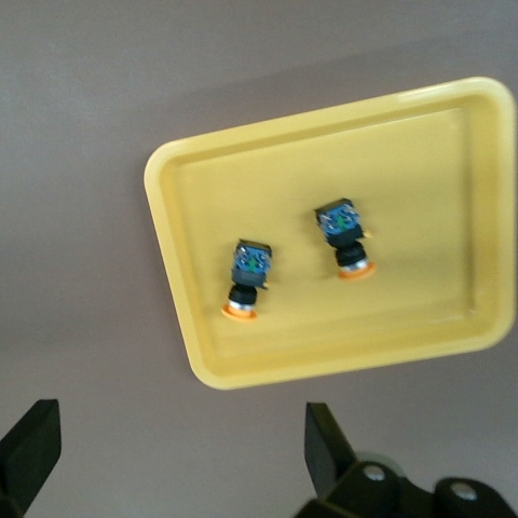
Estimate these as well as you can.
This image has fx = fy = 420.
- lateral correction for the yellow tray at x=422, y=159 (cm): right: 21.3
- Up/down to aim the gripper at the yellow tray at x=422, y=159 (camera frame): up
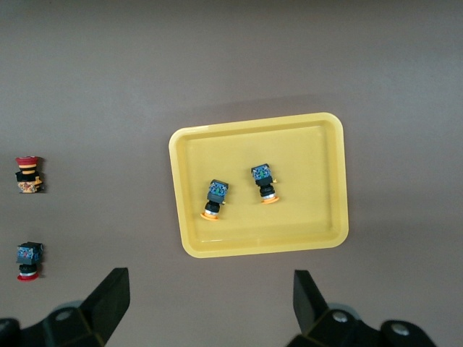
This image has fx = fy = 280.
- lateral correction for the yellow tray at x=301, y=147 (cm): right: 15.0
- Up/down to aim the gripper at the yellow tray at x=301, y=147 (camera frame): up
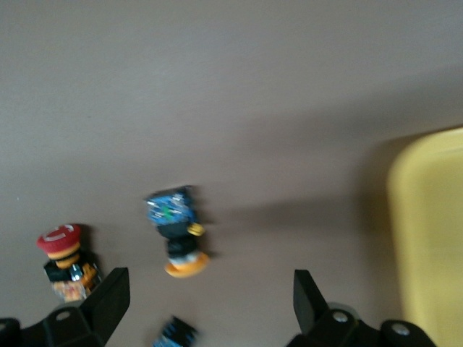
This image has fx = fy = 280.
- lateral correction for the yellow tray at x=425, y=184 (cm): right: 16.8
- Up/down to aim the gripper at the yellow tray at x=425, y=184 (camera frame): up
